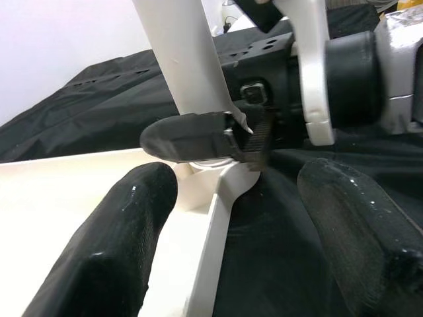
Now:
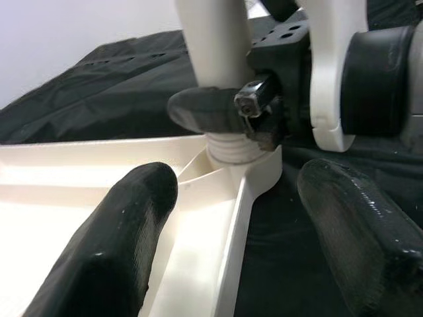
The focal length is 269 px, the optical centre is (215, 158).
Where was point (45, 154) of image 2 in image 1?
[34, 169]
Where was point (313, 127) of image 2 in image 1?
moved
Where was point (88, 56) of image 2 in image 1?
[77, 77]
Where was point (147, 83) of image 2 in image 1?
[130, 98]
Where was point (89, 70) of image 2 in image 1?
[77, 91]
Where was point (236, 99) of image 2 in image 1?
moved
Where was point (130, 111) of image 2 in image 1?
[115, 125]
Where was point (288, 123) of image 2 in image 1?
moved
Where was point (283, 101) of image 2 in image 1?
moved
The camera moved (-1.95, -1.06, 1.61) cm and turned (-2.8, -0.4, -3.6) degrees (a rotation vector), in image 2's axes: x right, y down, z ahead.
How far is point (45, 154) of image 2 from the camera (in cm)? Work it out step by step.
In image 1: (34, 169)
Lens distortion: small
With the camera's turn undone = (34, 169) rotated by (2.8, 0.4, 3.6) degrees = (37, 145)
Disparity in y = 145 - 154 = -9 px, too small to triangulate
Depth ≈ 28.1 cm
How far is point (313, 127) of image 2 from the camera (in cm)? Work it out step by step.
In image 1: it moved, so can't triangulate
Depth ≈ 12.3 cm
